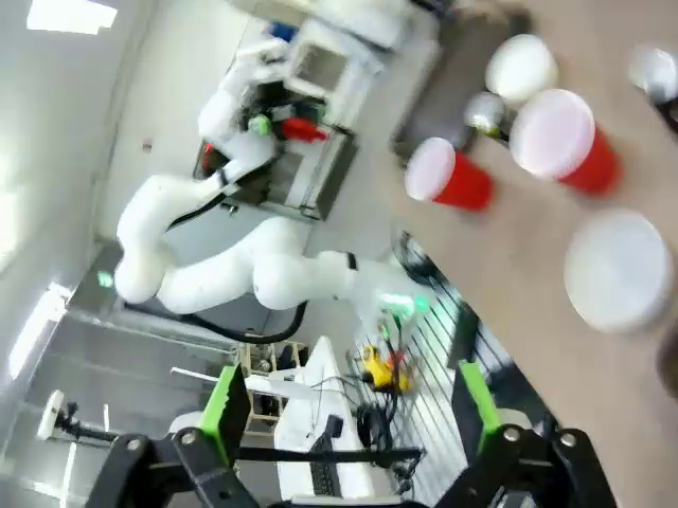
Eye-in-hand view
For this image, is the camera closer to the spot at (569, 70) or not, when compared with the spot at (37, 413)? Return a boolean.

true

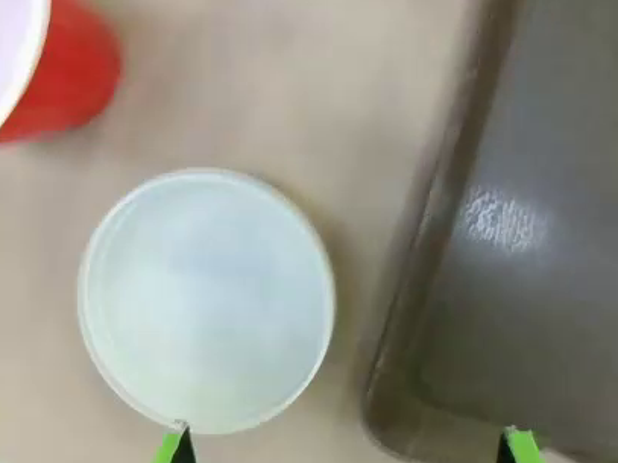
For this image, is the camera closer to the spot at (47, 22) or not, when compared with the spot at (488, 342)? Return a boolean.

true

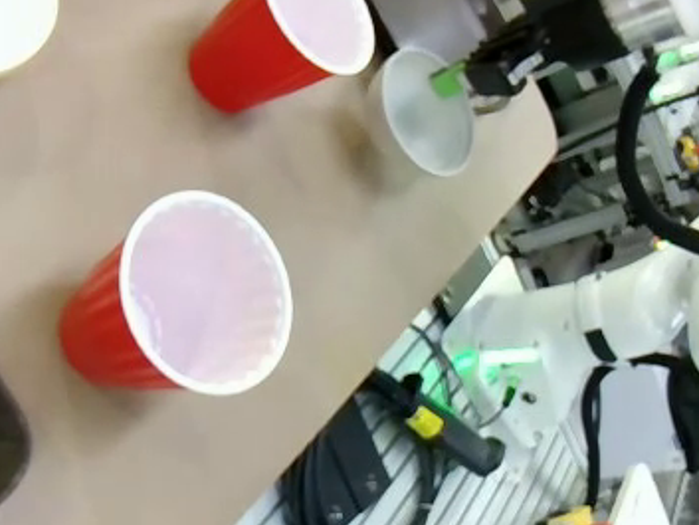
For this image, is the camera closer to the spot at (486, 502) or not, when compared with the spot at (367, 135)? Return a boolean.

false

